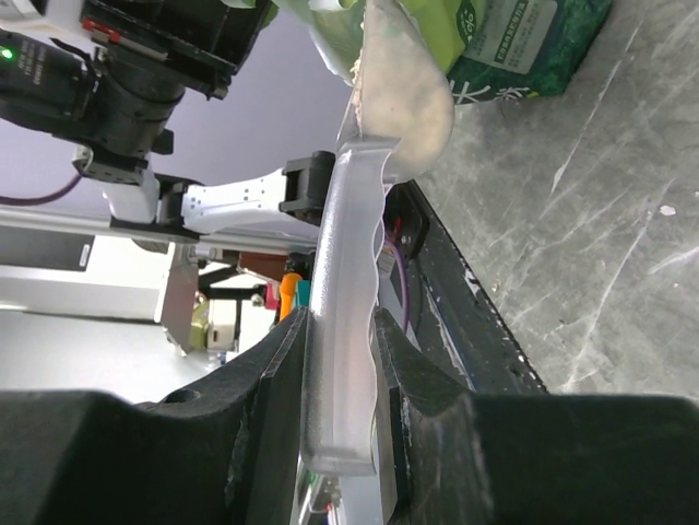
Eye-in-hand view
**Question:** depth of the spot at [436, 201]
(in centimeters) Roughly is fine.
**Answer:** 49

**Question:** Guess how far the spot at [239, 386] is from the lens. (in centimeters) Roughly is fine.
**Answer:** 8

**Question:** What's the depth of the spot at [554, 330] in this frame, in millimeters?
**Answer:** 283

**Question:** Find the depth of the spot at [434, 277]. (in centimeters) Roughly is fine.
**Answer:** 46

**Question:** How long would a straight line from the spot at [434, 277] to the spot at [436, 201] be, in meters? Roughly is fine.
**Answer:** 0.09

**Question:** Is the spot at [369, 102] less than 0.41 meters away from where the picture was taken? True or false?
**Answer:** True.

